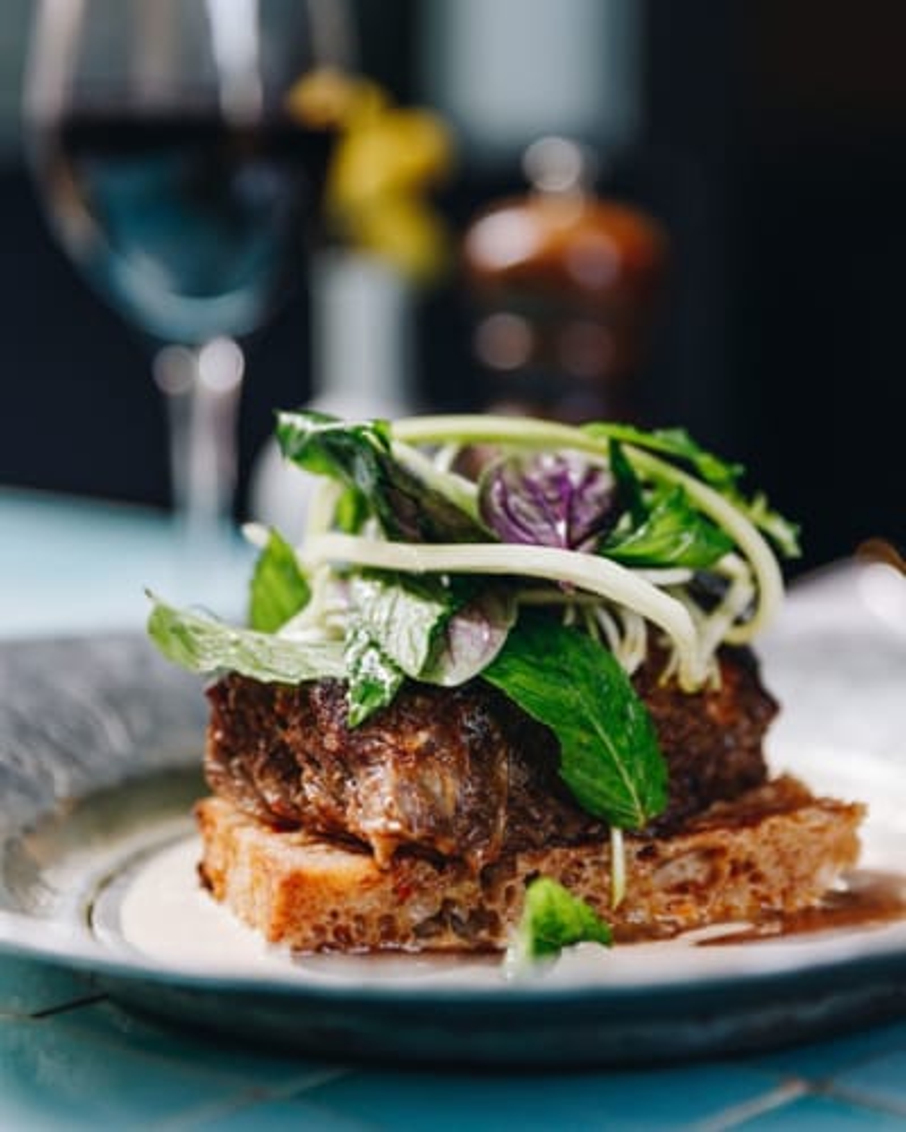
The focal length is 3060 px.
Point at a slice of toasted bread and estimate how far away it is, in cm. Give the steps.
Position in the image: (488, 904)
Edge pixels: (216, 895), (855, 859)
Span in pixels = sqrt((855 - 216)^2 + (895 - 859)^2) = 640 px
Real span: about 10.5 cm
Distance = focal length * real span / span in pixels = 3060 * 10.5 / 640 = 50.2 cm
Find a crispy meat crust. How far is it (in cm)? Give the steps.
Position in the image: (460, 764)
Edge pixels: (207, 773), (759, 755)
Span in pixels = sqrt((759 - 207)^2 + (773 - 755)^2) = 552 px
Real span: about 9.1 cm
Distance = focal length * real span / span in pixels = 3060 * 9.1 / 552 = 50.4 cm
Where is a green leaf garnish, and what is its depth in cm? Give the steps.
Position in the image: (585, 718)
Edge pixels: (519, 619), (653, 816)
Span in pixels = sqrt((653 - 519)^2 + (816 - 619)^2) = 238 px
Real span: about 3.8 cm
Distance = focal length * real span / span in pixels = 3060 * 3.8 / 238 = 48.9 cm
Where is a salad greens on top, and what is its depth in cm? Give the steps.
Position in the image: (508, 580)
Edge pixels: (159, 603), (780, 589)
Span in pixels = sqrt((780 - 159)^2 + (603 - 589)^2) = 621 px
Real span: about 10.3 cm
Distance = focal length * real span / span in pixels = 3060 * 10.3 / 621 = 50.8 cm
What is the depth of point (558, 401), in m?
0.93
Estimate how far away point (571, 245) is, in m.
0.94
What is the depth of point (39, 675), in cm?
61.3
